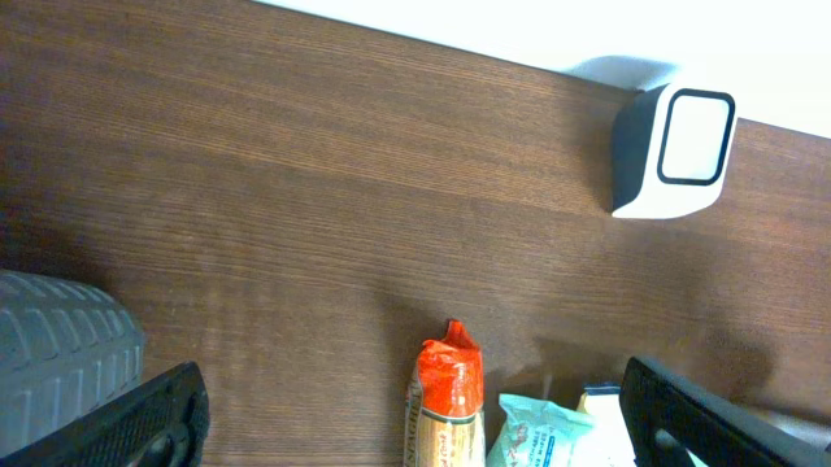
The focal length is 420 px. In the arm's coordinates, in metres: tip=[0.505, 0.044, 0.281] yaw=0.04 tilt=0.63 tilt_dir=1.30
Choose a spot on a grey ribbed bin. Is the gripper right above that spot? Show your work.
Grey ribbed bin: pixel (70, 332)
Spot straight below the gripper: (343, 315)
Error right in the image ≈ -0.156 m
Error up in the image ≈ -0.004 m
Image right, in the arm's axes = (cos(yaw), sin(yaw)) = (cos(0.04), sin(0.04)) = (0.999, 0.040)
Image up, in the arm's axes = (-sin(yaw), cos(yaw)) = (-0.040, 0.999)
Move = error right × image right + error up × image up = -0.156 × (0.999, 0.040) + (-0.004) × (-0.040, 0.999) = (-0.156, -0.010) m
Target = tip + move = (0.505, 0.044) + (-0.156, -0.010) = (0.349, 0.034) m
Distance to move = √((-0.156)² + (-0.010)²) = 0.156 m
Lined up (within 0.02 m)? 0.156 ≥ 0.02, so no
